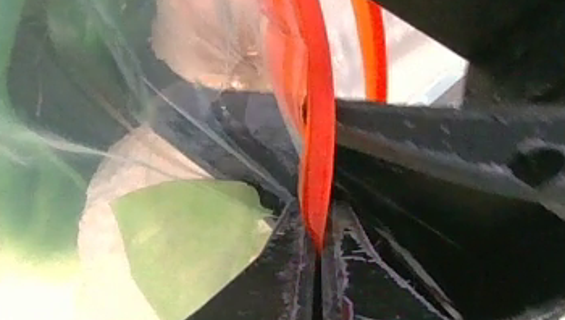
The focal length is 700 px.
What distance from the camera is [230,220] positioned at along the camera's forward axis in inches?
6.04

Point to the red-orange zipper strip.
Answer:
(294, 15)

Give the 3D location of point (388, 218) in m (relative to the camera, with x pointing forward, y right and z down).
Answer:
(0.143, 0.022, 0.012)

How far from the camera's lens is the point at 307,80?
0.125 m

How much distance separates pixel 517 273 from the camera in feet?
0.447

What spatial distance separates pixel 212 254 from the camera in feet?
0.506

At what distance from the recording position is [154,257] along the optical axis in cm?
15.7

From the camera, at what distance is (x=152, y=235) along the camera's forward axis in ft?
0.517

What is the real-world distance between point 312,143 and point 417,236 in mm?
35

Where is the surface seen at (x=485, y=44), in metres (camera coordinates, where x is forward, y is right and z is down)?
(0.209, 0.062, -0.036)

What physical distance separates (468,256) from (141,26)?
0.093 m

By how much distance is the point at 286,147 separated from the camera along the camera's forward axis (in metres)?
0.137

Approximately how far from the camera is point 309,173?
126 millimetres

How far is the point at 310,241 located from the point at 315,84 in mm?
29
